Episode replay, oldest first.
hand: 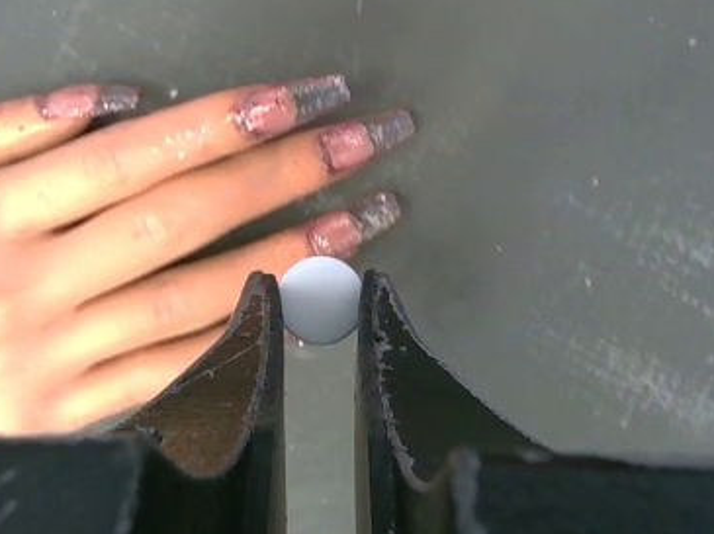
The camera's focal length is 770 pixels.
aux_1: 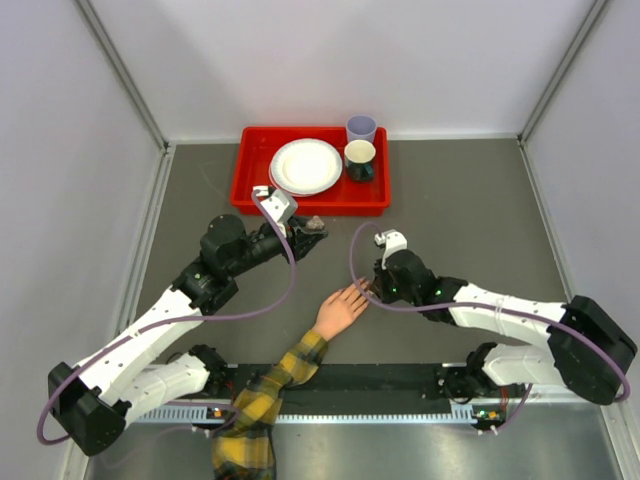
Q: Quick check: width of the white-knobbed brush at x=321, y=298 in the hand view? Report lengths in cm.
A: 1.3
